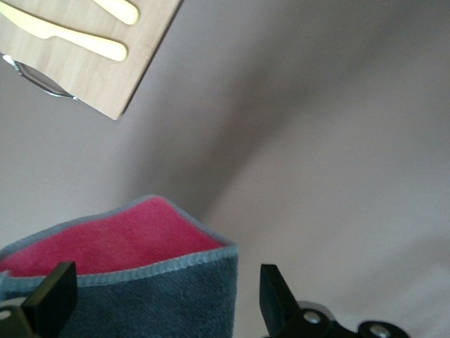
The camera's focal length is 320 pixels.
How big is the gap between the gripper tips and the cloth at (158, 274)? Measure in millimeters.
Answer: ~11 mm
